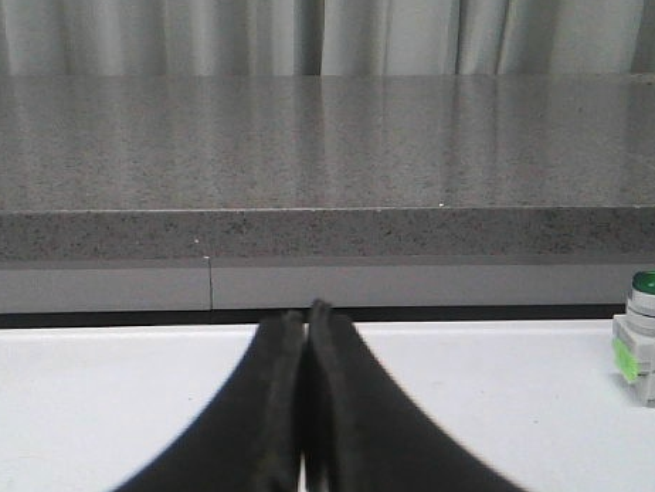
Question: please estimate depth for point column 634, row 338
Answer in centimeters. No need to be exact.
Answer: 44 cm.

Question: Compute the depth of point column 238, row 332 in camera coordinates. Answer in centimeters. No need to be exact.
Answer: 54 cm from the camera.

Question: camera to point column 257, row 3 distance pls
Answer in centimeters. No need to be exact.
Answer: Somewhere near 107 cm.

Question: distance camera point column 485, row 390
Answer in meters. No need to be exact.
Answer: Somewhere near 0.47 m.

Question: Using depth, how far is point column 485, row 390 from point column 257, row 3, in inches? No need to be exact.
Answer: About 31 in.

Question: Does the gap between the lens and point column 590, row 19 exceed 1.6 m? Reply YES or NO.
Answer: NO.

